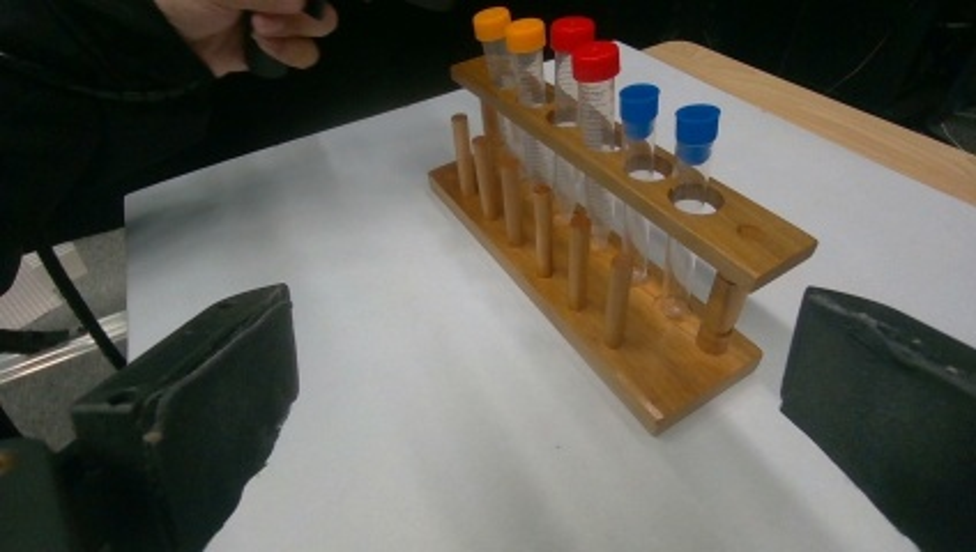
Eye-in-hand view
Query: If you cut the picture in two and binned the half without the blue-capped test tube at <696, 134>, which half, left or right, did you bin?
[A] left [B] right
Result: [A]
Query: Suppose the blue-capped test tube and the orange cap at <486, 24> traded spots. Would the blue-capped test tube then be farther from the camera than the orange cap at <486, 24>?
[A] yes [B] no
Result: [A]
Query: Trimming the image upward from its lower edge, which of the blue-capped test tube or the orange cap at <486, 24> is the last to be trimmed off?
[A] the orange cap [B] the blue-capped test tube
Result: [A]
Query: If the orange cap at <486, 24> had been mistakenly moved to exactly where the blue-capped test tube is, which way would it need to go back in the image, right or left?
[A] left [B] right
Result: [A]
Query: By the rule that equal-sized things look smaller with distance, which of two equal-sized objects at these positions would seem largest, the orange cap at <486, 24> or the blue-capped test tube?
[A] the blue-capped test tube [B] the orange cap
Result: [A]
